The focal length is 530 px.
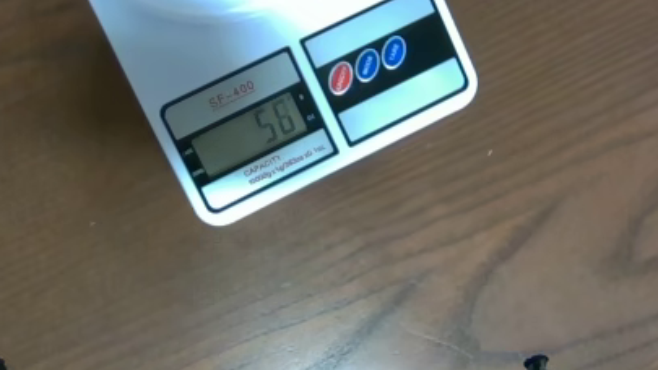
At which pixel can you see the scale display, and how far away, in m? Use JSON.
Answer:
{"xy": [252, 129], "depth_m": 0.247}

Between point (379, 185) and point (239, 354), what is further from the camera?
point (379, 185)

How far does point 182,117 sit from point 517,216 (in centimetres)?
17.5

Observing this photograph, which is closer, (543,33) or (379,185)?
(379,185)

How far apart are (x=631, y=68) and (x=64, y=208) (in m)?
0.303

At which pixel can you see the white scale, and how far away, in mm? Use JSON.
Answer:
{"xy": [254, 36], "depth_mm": 247}

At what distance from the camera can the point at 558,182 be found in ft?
0.940

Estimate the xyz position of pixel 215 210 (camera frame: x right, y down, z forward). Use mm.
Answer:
(-53, 12, 242)

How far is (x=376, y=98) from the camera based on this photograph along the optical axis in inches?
10.19

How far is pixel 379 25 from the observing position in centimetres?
25.9

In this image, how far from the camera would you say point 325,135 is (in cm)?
25.4

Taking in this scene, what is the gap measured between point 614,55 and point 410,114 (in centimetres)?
12.3

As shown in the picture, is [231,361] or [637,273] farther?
[637,273]

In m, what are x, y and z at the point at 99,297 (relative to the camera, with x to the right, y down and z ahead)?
(-0.112, 0.055, 0.244)

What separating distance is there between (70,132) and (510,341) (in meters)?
0.244

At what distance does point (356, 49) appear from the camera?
0.842 ft

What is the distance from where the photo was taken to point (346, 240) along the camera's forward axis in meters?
0.266

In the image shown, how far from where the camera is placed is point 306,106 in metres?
0.252

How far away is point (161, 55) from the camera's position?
0.239 metres
